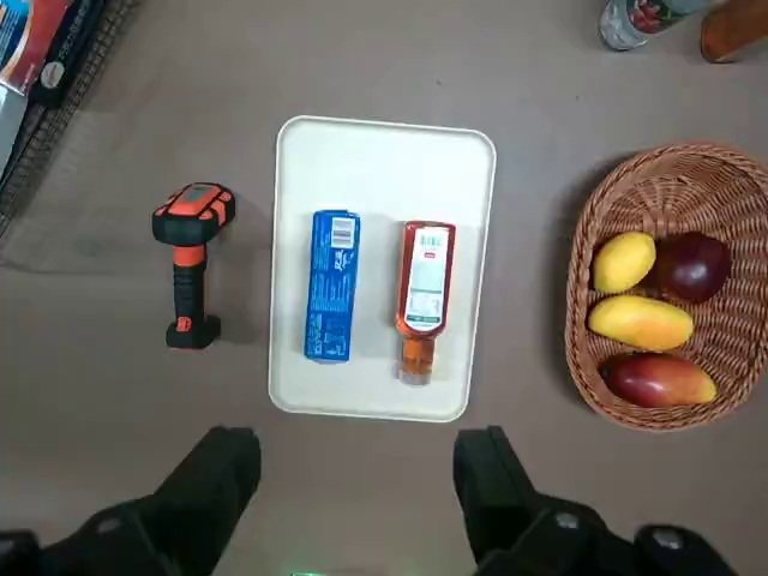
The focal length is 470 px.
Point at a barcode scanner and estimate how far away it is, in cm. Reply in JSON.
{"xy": [196, 213], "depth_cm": 49.7}
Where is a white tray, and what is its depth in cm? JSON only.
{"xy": [393, 174], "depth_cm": 57.1}
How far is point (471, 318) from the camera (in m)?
0.60
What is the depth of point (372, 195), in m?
0.57
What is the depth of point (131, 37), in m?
0.54
